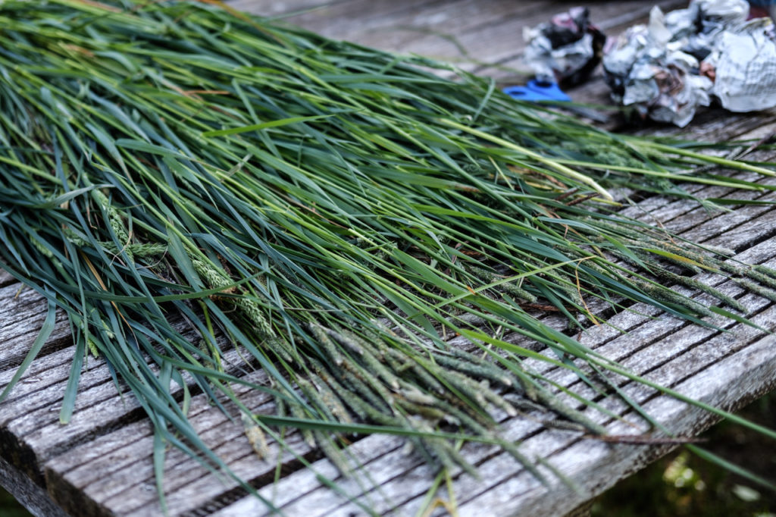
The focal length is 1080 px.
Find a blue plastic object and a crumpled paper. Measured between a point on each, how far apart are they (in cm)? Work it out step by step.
Blue plastic object: pixel (538, 92), depth ≈ 123.7 cm
Crumpled paper: pixel (655, 74), depth ≈ 113.2 cm
Offset in the image plane ≈ 10.9 cm
Depth offset = 123.7 - 113.2 = 10.5 cm
Straight-line distance = sqrt(offset in the image plane^2 + depth offset^2) = sqrt(10.9^2 + 10.5^2) = 15.1 cm
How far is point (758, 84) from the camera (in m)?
1.114
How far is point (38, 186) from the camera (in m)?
0.977
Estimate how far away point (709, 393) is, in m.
0.817
